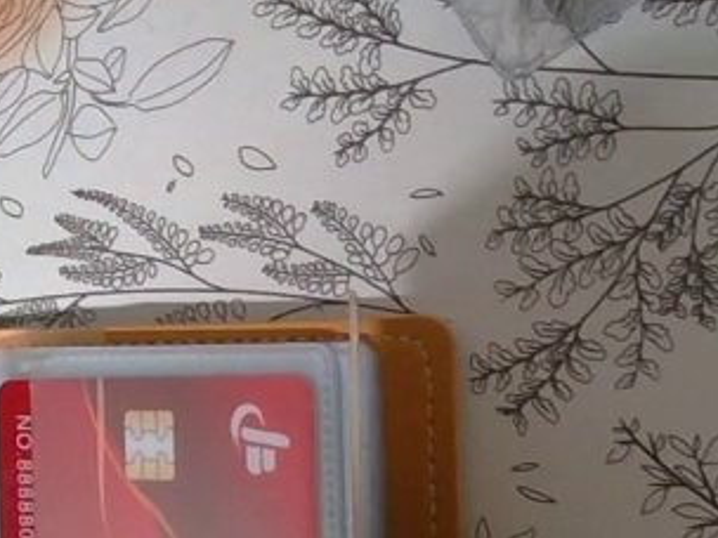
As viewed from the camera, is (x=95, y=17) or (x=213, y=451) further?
(x=95, y=17)

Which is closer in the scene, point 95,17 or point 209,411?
point 209,411

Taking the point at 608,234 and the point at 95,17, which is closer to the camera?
the point at 608,234

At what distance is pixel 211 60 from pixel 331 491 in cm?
7.5

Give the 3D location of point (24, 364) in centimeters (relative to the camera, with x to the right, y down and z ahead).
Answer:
(-5.6, 1.6, 15.3)

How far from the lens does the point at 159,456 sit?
0.468 feet

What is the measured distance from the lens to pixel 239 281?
153 millimetres

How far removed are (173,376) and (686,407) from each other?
3.03 inches

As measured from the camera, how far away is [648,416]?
13.3 cm

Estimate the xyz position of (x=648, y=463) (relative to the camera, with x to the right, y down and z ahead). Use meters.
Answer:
(0.042, 0.028, 0.132)

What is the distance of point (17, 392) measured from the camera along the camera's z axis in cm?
15.0

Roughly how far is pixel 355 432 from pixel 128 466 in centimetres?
3.9

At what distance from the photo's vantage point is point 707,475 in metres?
0.130

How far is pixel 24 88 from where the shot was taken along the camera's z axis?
0.168m

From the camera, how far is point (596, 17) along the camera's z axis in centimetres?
14.1

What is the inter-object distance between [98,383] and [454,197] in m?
0.064

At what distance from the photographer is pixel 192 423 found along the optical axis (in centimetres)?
14.2

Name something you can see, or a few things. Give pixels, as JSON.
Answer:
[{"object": "thin card", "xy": [355, 447]}]
